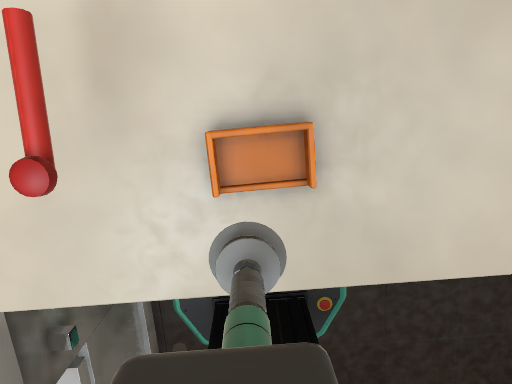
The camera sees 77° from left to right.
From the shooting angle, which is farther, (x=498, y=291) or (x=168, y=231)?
(x=498, y=291)

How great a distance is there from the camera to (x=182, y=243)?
311 mm

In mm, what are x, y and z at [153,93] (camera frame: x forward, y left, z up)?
(278, 88, 85)

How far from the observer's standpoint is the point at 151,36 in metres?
0.268

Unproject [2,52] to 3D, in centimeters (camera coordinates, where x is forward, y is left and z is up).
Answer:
(26.8, 21.0, 11.6)

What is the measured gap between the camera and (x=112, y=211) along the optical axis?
30.2cm

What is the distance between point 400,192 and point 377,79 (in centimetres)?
10.5

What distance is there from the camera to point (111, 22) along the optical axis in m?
0.264

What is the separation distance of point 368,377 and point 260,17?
1.527 m

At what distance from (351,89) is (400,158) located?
78 millimetres

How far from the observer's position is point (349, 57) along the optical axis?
0.275m

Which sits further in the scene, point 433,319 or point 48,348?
point 433,319

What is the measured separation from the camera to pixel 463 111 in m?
0.288

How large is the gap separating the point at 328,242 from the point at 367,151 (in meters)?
0.094

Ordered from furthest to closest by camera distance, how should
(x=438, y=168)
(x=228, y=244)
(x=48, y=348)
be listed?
(x=48, y=348), (x=438, y=168), (x=228, y=244)

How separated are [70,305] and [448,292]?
1.389 metres

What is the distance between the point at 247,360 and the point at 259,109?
10.09 inches

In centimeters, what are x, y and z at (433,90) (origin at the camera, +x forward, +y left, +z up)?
(28.3, -15.5, 8.9)

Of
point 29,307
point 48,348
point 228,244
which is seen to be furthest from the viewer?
point 48,348

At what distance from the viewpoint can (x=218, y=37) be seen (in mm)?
269

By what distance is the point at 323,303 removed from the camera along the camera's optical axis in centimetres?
99.6

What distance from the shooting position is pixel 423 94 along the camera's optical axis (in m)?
0.284

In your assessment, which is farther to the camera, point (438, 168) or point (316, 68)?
point (438, 168)
